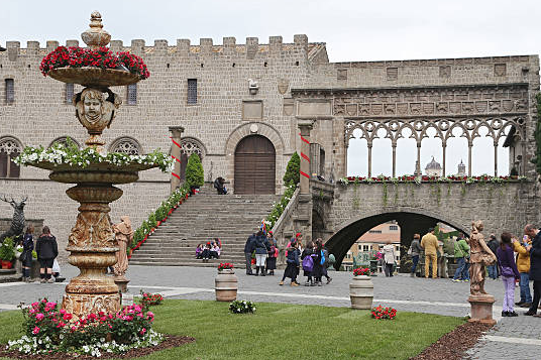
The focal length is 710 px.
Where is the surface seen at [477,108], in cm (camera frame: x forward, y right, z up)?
(3539, 1036, 358)

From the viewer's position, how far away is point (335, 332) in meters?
10.7

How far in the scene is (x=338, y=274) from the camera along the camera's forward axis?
24622 millimetres

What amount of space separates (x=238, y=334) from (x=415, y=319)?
3.81m

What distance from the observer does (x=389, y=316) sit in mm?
12388

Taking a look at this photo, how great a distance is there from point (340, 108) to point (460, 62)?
254 inches

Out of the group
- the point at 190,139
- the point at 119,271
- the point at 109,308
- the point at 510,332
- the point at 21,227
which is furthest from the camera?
the point at 190,139

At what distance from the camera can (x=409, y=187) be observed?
35.5 m

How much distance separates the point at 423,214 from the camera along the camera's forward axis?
35.2 meters

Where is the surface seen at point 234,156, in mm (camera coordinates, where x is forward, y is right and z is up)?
(37956, -1929, 1249)

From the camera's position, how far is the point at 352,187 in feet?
119

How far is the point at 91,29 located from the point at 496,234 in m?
28.0

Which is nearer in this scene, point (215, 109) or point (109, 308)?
point (109, 308)

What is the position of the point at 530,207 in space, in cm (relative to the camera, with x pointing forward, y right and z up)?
(3417, 1253, -131)

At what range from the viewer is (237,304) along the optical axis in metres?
12.7

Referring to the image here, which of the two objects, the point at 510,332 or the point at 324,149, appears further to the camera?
the point at 324,149

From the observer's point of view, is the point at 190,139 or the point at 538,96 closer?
the point at 538,96

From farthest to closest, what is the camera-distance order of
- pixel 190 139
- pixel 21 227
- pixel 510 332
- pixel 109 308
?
pixel 190 139 > pixel 21 227 > pixel 510 332 > pixel 109 308

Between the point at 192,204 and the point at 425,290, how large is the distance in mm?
15436

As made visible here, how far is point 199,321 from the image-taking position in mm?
11671

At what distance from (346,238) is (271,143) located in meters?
7.68

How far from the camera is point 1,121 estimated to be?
40.0 meters

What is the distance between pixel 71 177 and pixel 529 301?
1065 cm
